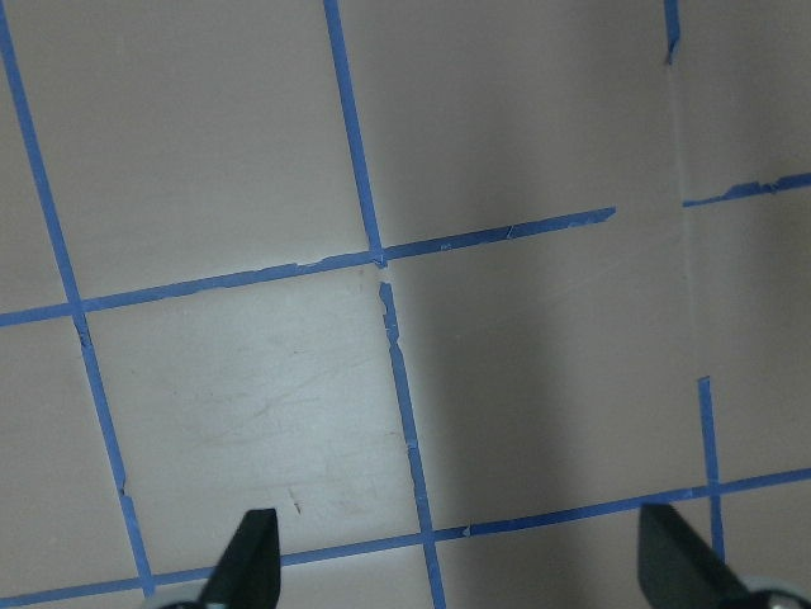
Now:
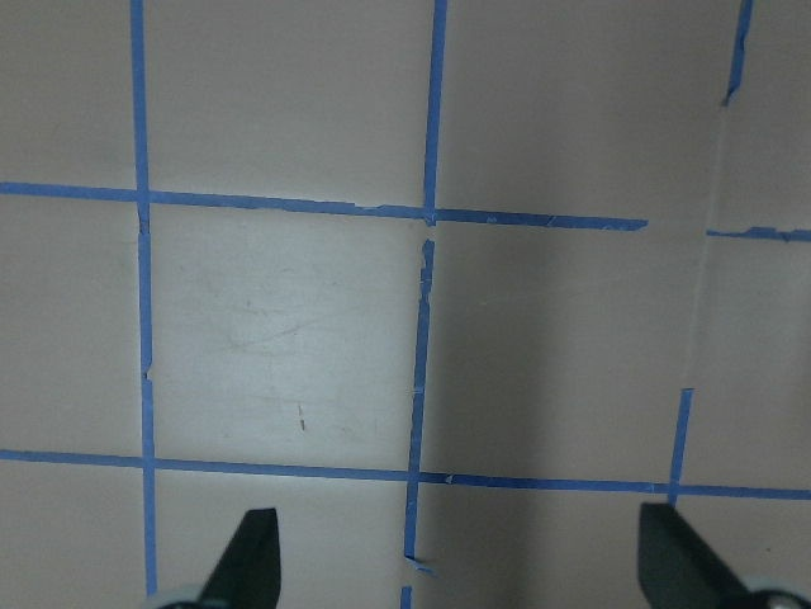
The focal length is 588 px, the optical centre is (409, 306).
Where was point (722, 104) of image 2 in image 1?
[666, 63]
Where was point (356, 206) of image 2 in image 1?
[299, 265]
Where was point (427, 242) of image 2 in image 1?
[383, 286]
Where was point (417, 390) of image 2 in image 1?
[410, 444]
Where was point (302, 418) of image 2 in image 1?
[295, 500]
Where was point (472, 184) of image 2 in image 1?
[415, 214]
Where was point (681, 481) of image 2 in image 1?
[720, 479]
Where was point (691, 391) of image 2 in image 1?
[707, 380]
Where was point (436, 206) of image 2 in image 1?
[383, 245]
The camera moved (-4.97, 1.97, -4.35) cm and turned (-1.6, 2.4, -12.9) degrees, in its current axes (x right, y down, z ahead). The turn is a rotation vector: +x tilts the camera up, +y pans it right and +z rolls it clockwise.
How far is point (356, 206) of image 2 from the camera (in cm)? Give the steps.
Match in image 1: (299, 265)
Lens distortion: small
Corrected for the turn = (299, 265) rotated by (1.6, -2.4, 12.9) degrees = (287, 222)
Shift in x = 287 - 356 = -69 px
Pixels from centre = 287 - 409 = -122 px
Depth = (focal length * move right - pixels from centre * move ahead) / shift = (588 * (-4.97) - (-122) * (-4.35)) / (-69) = (-2922.36 - 530.7) / (-69) = -3453.06 / (-69) = 50.0 cm
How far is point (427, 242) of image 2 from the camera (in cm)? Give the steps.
Match in image 1: (383, 286)
Lens distortion: small
Corrected for the turn = (383, 286) rotated by (1.6, -2.4, 12.9) degrees = (365, 262)
Shift in x = 365 - 427 = -62 px
Pixels from centre = 365 - 409 = -44 px
Depth = (focal length * move right - pixels from centre * move ahead) / shift = (588 * (-4.97) - (-44) * (-4.35)) / (-62) = (-2922.36 - 191.4) / (-62) = -3113.76 / (-62) = 50.2 cm
